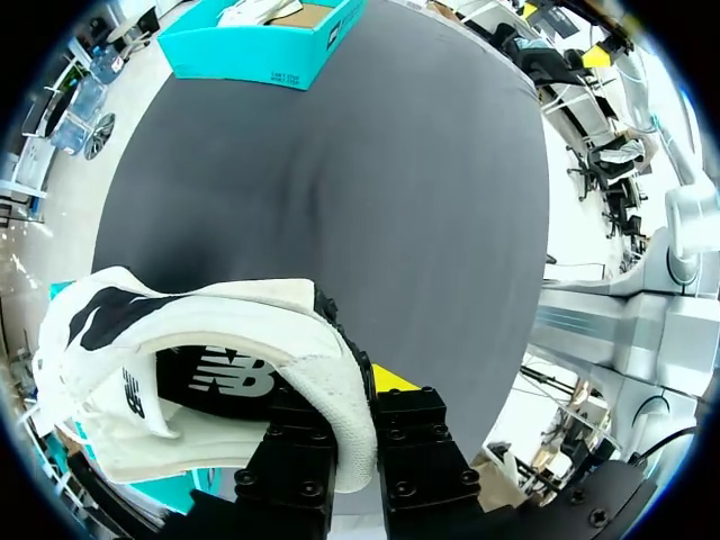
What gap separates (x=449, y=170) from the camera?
39.2 cm

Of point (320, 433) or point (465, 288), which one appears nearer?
point (320, 433)

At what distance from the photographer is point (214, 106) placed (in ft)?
0.906

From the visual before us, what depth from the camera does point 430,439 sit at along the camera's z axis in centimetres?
6.2

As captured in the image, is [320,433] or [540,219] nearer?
[320,433]

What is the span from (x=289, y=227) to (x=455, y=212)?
28.7cm

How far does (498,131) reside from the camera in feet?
1.412

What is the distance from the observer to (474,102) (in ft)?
1.344

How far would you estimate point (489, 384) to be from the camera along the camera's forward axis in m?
0.451

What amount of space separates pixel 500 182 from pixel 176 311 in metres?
0.568

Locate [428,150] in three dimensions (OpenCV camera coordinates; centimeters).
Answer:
(12.8, -22.9, 37.9)

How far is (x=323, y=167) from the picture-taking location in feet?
1.097

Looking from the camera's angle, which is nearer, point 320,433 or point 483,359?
point 320,433

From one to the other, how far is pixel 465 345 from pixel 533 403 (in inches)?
80.73

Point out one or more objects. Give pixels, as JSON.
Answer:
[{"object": "white shoe", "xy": [214, 359]}]

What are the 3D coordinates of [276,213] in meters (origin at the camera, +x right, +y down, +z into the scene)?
(-0.119, -0.090, 0.322)

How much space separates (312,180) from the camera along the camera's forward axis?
33.2cm

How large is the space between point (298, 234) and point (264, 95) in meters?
0.265
